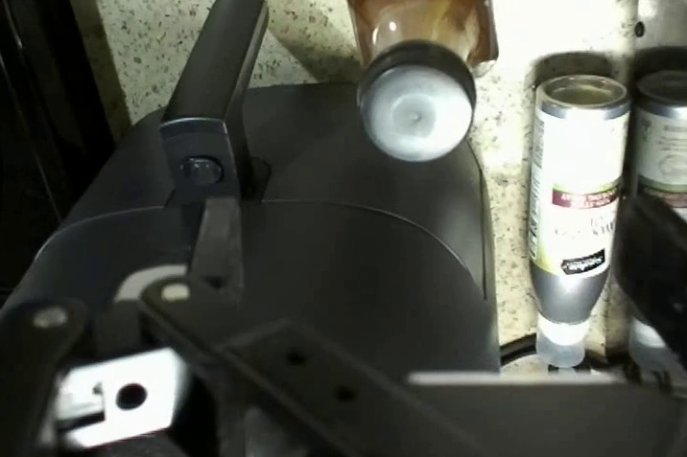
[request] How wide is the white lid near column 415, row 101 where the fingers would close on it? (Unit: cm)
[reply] Best guess: 3.8 cm.
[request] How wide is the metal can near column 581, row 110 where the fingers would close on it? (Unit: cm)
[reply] Best guess: 5.1 cm.
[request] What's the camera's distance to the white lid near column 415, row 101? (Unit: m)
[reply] 0.240 m from the camera.
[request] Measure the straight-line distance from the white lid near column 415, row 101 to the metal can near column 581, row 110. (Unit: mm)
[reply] Roughly 202 mm in a straight line.
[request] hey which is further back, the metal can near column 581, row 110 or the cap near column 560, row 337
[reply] The cap is further away.
